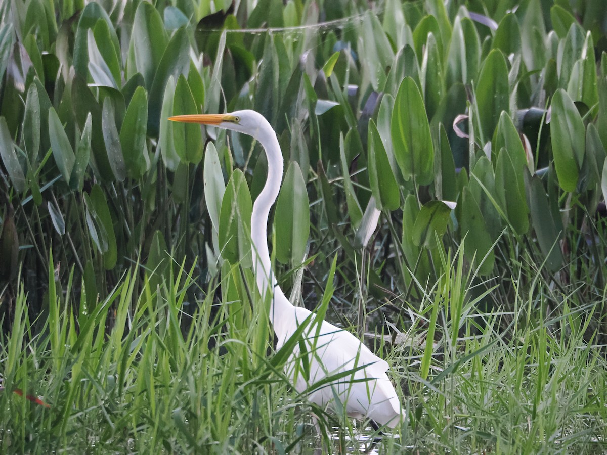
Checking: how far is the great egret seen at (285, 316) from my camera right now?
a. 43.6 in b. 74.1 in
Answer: b.
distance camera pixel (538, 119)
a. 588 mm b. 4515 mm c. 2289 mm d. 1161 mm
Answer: c.
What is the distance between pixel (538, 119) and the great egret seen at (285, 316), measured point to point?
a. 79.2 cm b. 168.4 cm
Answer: a.
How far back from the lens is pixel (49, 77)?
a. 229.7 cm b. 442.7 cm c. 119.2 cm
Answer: a.
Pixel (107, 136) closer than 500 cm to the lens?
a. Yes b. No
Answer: a.
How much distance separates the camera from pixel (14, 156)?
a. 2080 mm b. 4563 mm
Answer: a.
